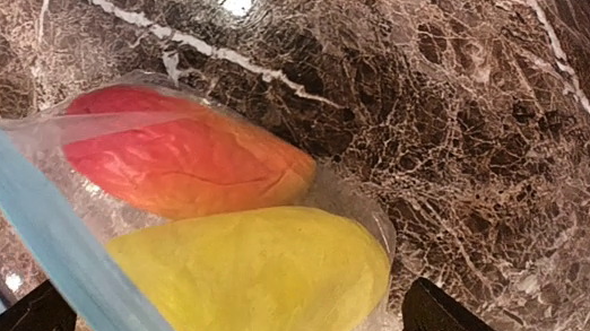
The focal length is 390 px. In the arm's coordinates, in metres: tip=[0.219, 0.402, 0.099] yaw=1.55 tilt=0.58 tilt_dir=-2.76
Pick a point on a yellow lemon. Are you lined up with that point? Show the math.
Yellow lemon: at (279, 275)
Where the gripper would land: (259, 273)
Error right in the image ≈ 0.006 m
Error up in the image ≈ -0.002 m
Image right, in the arm's axes = (cos(yaw), sin(yaw)) = (cos(1.55), sin(1.55)) = (0.021, 1.000)
Image up, in the arm's axes = (-sin(yaw), cos(yaw)) = (-1.000, 0.021)
Move = error right × image right + error up × image up = 0.006 × (0.021, 1.000) + (-0.002) × (-1.000, 0.021) = (0.002, 0.006) m
Target = tip + move = (0.219, 0.402) + (0.002, 0.006) = (0.221, 0.408) m
Distance to move = √(0.002² + 0.006²) = 0.006 m
Lined up (within 0.02 m)? 0.006 < 0.02, so yes
